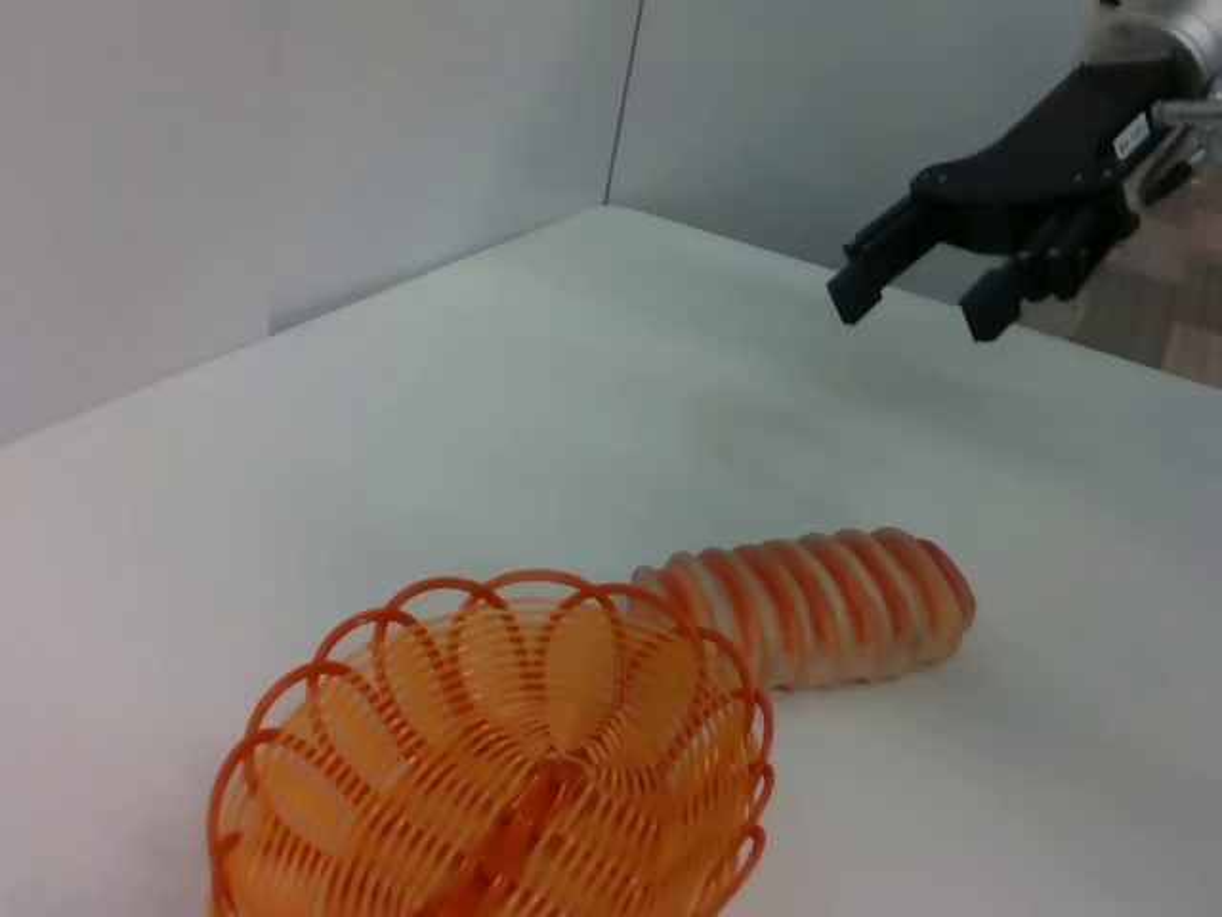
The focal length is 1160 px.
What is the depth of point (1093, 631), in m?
0.480
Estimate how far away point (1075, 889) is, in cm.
35.4
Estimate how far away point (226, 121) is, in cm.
51.3
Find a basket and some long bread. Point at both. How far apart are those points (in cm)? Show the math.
Basket: at (506, 767), depth ≈ 34.6 cm
Long bread: at (821, 602), depth ≈ 40.1 cm
Difference in the image plane ≈ 11.2 cm
Depth difference = 40.1 − 34.6 = 5.5 cm
Distance = √(difference in the image plane² + depth difference²) = √(11.2² + 5.5²) = 12.5 cm
